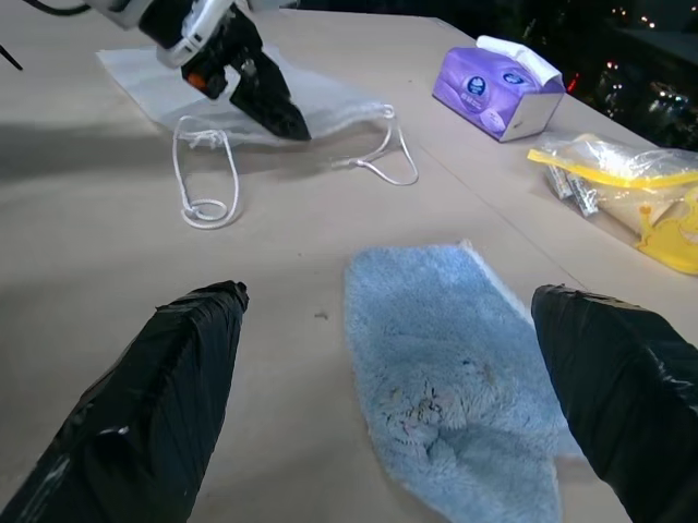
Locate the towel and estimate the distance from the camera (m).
(447, 377), 0.189 m
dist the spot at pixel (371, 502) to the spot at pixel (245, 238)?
0.179 m
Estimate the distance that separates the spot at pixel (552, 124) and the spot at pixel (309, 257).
0.431 m
